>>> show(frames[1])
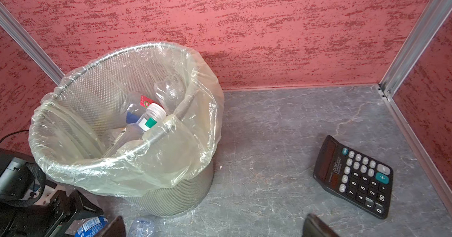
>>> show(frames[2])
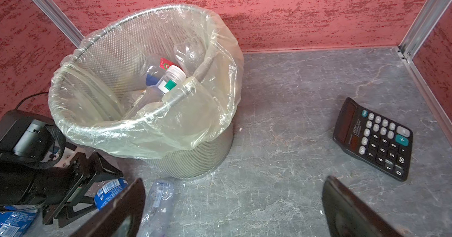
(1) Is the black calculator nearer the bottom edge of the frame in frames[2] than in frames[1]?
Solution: No.
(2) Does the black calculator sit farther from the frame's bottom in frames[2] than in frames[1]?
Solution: Yes.
